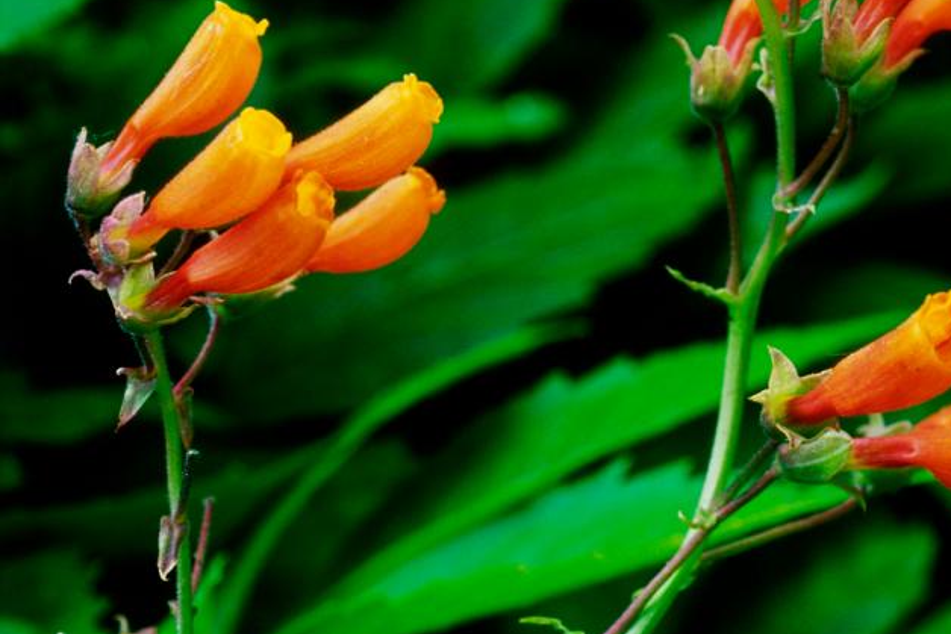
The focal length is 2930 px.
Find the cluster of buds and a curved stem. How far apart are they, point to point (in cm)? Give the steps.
Cluster of buds: pixel (250, 183), depth ~ 31.0 cm
Curved stem: pixel (182, 618), depth ~ 31.2 cm
Offset across the image ~ 4.7 cm
Depth offset = 31.2 - 31.0 = 0.2 cm
Distance = sqrt(offset across the image**2 + depth offset**2) = sqrt(4.7**2 + 0.2**2) = 4.7 cm
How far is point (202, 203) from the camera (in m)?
0.312
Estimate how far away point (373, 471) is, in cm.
46.4
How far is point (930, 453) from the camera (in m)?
0.324
